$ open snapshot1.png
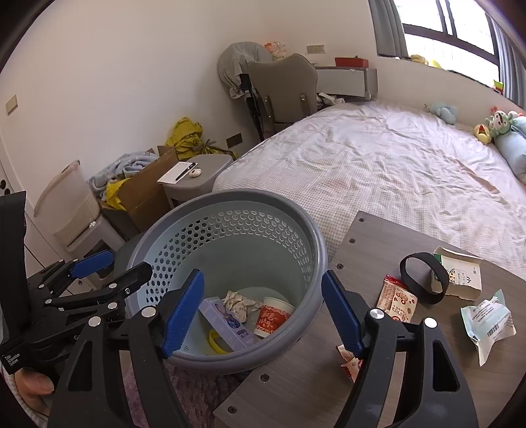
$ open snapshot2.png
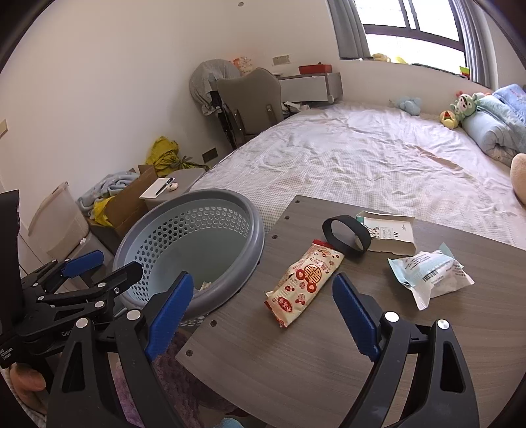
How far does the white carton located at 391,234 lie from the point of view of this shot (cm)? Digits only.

21.1

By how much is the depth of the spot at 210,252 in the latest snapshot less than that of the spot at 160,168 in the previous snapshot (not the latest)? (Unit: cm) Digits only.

45.6

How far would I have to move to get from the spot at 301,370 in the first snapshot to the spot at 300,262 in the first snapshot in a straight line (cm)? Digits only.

17.1

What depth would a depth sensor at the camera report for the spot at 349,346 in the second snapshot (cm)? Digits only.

15.5

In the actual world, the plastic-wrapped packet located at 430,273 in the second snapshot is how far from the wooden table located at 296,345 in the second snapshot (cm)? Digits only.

15.7

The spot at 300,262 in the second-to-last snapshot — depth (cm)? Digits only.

29.8

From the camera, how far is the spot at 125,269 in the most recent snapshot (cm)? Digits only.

13.5

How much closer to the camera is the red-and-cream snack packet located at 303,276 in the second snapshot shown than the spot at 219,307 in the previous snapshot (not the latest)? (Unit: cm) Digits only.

18.1

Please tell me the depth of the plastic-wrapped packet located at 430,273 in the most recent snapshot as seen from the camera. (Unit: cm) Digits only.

14.9

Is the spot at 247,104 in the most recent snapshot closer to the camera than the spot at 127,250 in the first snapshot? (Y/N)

N

